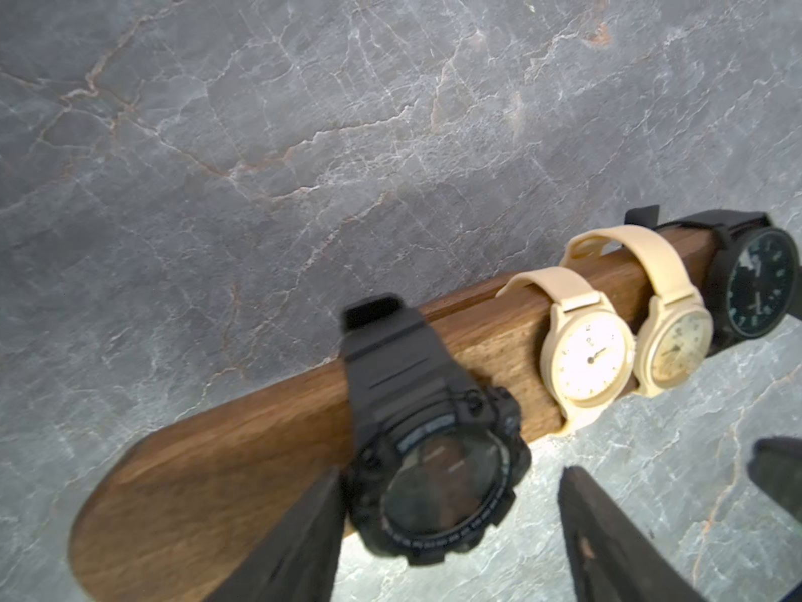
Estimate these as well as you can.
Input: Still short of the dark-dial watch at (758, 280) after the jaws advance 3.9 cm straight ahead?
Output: yep
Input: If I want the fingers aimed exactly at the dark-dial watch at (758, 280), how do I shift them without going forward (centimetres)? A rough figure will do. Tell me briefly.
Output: 11 cm to the right and 4 cm up.
